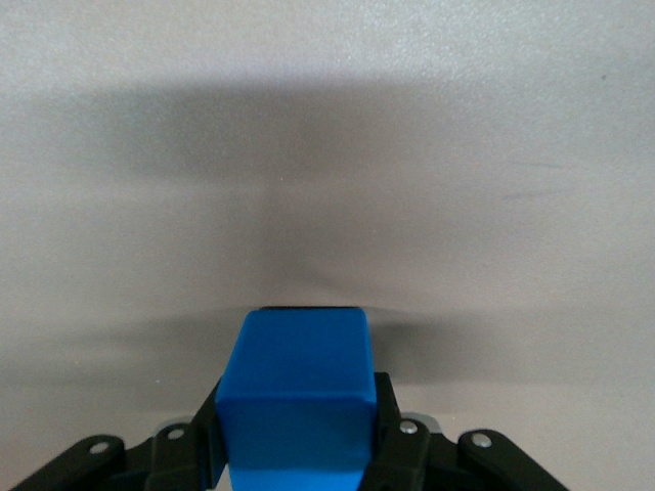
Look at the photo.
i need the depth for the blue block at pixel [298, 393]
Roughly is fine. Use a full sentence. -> The depth of the blue block at pixel [298, 393] is 5in.
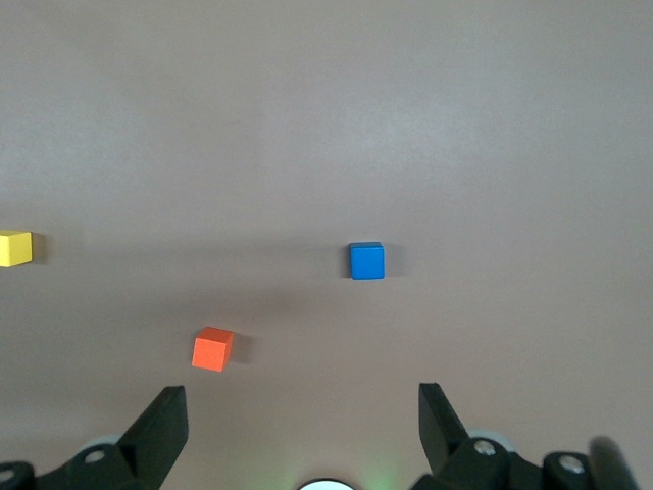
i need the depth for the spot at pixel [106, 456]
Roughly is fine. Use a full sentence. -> The depth of the spot at pixel [106, 456] is 4in.
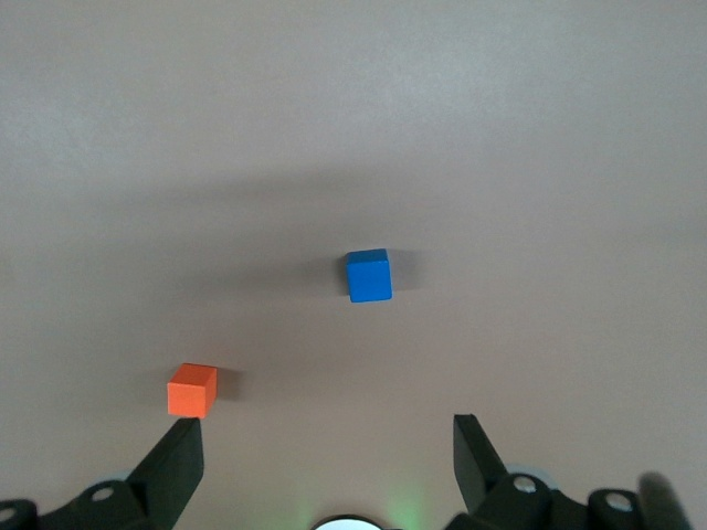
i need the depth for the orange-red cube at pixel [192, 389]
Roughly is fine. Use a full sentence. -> The depth of the orange-red cube at pixel [192, 389] is 22in.
